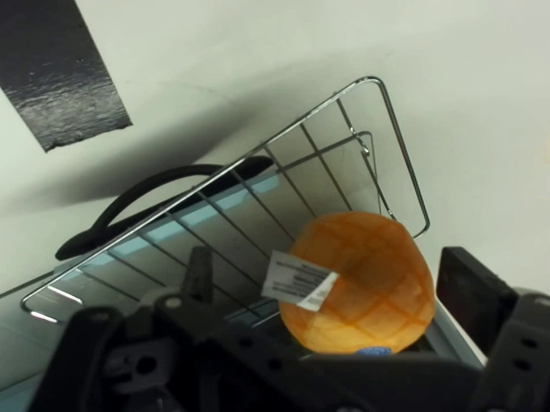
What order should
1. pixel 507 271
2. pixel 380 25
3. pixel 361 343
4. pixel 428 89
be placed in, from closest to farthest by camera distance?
1. pixel 361 343
2. pixel 380 25
3. pixel 428 89
4. pixel 507 271

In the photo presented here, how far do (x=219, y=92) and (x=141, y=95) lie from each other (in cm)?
4.3

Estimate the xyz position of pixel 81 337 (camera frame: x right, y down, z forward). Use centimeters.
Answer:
(-4.6, 3.1, 9.6)

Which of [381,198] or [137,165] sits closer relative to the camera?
[137,165]

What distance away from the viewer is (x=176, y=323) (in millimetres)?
104

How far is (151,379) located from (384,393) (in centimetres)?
6.3

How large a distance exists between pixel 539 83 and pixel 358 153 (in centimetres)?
14.0

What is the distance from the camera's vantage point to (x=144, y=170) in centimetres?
25.5

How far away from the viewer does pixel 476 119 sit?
0.324 meters

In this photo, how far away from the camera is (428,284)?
0.713 feet

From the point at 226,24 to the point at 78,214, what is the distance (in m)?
0.149

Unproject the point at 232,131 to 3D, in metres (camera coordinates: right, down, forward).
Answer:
(-0.026, -0.046, 0.257)

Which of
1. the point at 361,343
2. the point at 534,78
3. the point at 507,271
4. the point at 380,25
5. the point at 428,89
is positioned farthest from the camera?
the point at 507,271

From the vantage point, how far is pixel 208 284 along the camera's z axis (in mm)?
135

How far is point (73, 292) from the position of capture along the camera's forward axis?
0.241 meters

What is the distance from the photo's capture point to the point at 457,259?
0.494ft

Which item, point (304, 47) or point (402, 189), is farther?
point (402, 189)

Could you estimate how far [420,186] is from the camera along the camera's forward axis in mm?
360

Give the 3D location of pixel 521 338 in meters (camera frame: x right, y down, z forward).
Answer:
(0.054, 0.029, 0.097)

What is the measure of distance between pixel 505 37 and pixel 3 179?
0.315 meters

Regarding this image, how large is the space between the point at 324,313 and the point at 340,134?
13.1 cm

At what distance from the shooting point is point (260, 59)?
0.229 metres
